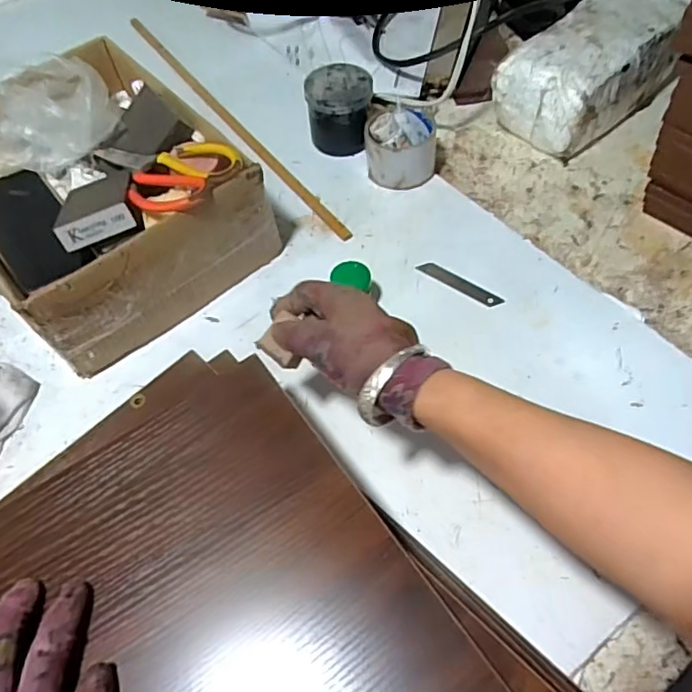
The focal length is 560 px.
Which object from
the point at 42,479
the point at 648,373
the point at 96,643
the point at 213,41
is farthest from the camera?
the point at 213,41

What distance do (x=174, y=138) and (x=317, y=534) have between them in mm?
431

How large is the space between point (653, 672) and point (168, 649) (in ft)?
1.110

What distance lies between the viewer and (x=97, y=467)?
41.8cm

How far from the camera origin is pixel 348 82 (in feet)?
2.291

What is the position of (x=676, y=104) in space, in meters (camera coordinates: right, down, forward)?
(0.337, -0.247, 0.577)

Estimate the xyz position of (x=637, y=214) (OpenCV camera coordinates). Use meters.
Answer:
(0.340, -0.153, 0.658)

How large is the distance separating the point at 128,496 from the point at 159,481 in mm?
23

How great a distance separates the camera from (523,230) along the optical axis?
0.657 metres

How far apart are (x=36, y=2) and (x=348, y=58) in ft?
1.942

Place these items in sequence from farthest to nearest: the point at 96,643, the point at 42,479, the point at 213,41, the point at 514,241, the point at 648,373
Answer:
the point at 213,41 > the point at 514,241 > the point at 648,373 > the point at 42,479 > the point at 96,643

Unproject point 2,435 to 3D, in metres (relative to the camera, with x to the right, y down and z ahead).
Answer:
(-0.321, 0.084, 0.529)

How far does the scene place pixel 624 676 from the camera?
0.404 meters

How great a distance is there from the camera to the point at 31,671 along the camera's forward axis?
0.320 meters

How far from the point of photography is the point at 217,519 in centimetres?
38.8

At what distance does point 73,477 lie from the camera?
416 millimetres

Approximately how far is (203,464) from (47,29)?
87.1 centimetres

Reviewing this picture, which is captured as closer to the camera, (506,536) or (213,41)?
(506,536)

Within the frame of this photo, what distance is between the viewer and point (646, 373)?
1.721ft

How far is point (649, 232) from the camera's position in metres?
0.642

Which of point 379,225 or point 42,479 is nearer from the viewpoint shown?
point 42,479

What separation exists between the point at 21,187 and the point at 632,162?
717 millimetres

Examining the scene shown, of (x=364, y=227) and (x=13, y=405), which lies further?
(x=364, y=227)
